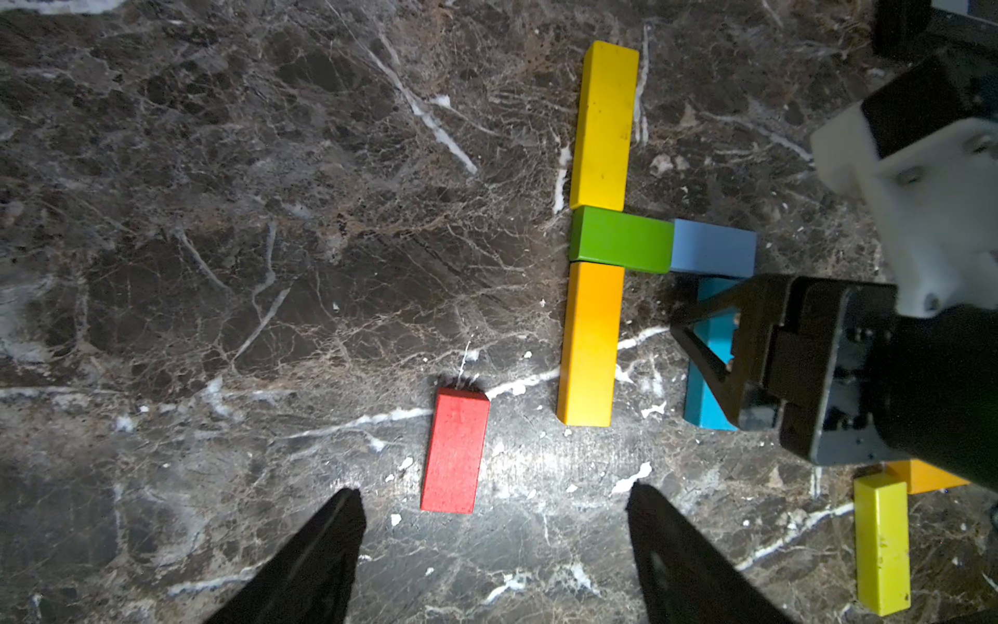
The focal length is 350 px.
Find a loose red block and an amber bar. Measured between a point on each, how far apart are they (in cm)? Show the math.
Loose red block: at (456, 451), depth ≈ 19.4 cm
Amber bar: at (587, 344), depth ≈ 20.7 cm
Difference across the image ≈ 9.3 cm
Depth difference = 20.7 - 19.4 = 1.3 cm
Straight-line distance = √(difference across the image² + depth difference²) = √(9.3² + 1.3²) = 9.4 cm
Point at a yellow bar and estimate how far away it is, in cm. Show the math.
Location: (603, 124)
Edges: (577, 124), (631, 130)
Apparent span = √((631 - 577)² + (130 - 124)²) = 54 px
Actual span ≈ 3.3 cm
Depth = focal length × actual span / apparent span = 350 × 3.3 / 54 = 21.4 cm
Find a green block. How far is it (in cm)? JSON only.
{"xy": [620, 241], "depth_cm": 20.8}
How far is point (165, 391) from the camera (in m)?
0.181
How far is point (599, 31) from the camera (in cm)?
22.0
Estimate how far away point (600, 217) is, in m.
0.206
